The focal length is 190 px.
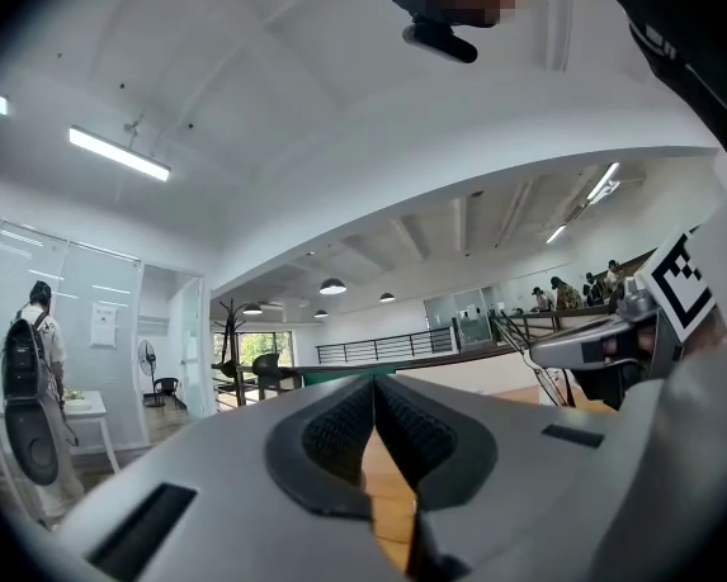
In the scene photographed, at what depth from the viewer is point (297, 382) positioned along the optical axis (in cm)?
119.0

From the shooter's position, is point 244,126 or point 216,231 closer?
point 244,126

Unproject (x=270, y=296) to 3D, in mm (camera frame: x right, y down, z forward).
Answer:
(-2706, 163, 5281)

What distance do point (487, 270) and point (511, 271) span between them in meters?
0.69

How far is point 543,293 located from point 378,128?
541.2cm

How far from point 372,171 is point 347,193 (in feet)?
0.95

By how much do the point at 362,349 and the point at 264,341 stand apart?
3107mm

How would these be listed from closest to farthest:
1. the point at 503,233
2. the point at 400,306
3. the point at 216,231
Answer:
the point at 216,231 < the point at 503,233 < the point at 400,306

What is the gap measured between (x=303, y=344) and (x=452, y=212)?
18.665 feet

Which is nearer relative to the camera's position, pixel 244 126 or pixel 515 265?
pixel 244 126

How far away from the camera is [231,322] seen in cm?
170.4

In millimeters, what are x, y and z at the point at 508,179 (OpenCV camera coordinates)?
(1062, -814, 1062)

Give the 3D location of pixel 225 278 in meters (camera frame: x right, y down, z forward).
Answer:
(-1.931, -0.161, 2.336)

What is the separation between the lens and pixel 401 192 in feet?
4.29

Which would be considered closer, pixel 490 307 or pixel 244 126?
pixel 244 126

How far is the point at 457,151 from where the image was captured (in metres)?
1.14

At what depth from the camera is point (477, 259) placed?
191.87 inches

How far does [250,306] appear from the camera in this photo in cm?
434.5

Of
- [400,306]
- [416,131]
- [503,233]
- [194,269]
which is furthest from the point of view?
[400,306]

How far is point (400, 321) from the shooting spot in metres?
5.58

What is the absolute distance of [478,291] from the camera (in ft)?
15.84

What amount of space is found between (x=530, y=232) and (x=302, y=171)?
5.97 meters

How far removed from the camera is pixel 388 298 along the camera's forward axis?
5.54 metres
